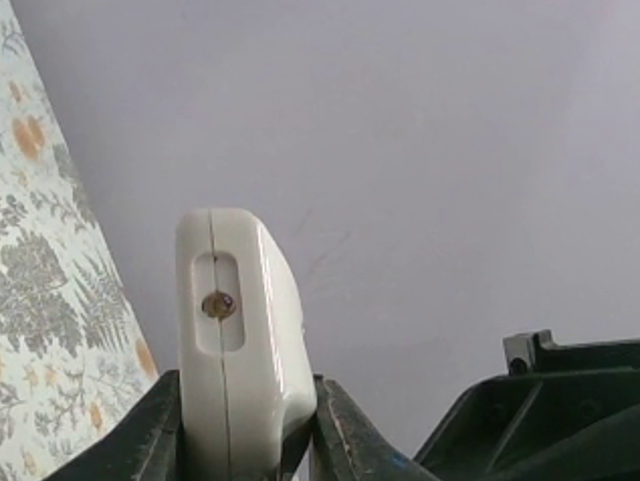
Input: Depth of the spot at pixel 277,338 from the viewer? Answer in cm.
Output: 11.7 cm
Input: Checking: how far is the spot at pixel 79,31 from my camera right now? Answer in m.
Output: 0.834 m
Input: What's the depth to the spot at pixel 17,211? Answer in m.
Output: 0.599 m
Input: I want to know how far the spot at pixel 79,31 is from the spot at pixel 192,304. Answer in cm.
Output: 78.6 cm
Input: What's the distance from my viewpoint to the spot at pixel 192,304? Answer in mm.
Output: 120 mm
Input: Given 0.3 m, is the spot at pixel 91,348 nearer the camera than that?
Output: nope
